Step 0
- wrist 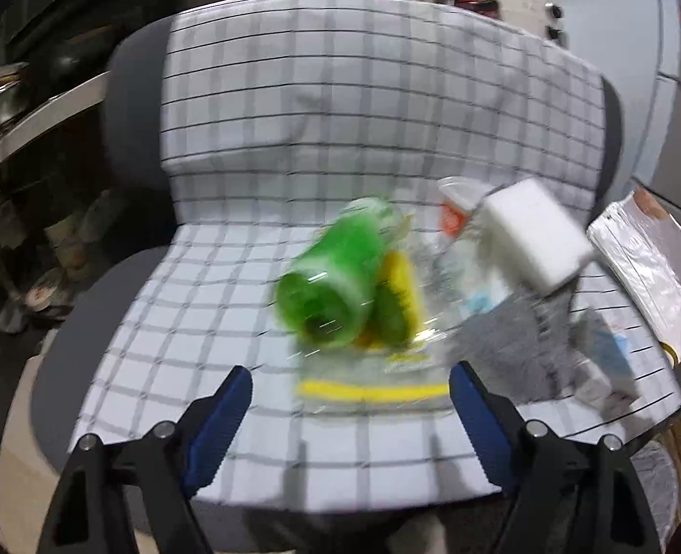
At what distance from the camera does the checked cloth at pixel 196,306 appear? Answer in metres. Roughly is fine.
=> 0.30 meters
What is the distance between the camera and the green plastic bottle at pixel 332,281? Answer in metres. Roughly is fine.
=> 0.18 meters
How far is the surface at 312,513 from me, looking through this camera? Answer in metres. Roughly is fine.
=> 0.14 meters
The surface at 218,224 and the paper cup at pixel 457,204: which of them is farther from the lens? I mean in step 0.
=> The surface at 218,224
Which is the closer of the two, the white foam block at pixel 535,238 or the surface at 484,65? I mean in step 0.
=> The white foam block at pixel 535,238
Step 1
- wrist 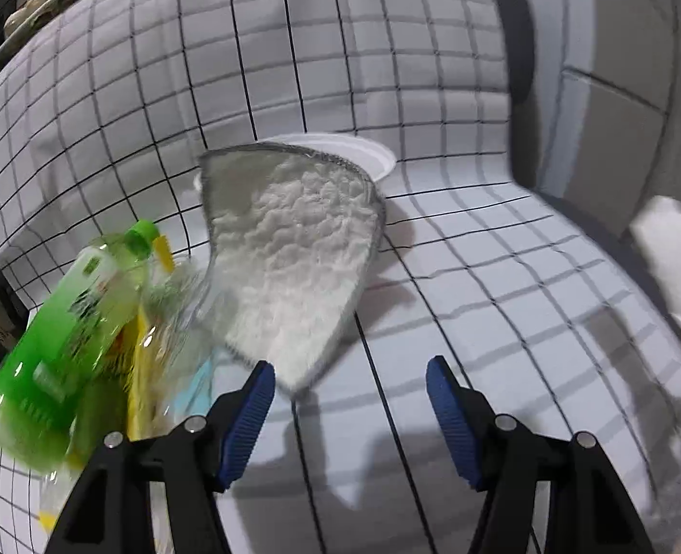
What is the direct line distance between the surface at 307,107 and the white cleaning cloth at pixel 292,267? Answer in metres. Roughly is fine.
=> 0.17 meters
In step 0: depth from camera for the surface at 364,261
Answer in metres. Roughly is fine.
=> 0.21 meters
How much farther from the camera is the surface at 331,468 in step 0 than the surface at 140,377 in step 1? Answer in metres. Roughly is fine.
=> 0.03 meters
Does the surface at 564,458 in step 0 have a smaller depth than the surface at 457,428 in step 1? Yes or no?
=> Yes
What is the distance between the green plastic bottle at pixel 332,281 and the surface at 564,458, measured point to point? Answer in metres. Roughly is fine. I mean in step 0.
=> 0.15 meters
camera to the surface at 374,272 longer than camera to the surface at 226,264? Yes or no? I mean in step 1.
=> Yes
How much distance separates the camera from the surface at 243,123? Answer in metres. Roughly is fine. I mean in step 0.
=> 0.32 meters
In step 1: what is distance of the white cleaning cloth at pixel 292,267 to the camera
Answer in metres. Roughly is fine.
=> 0.17 meters
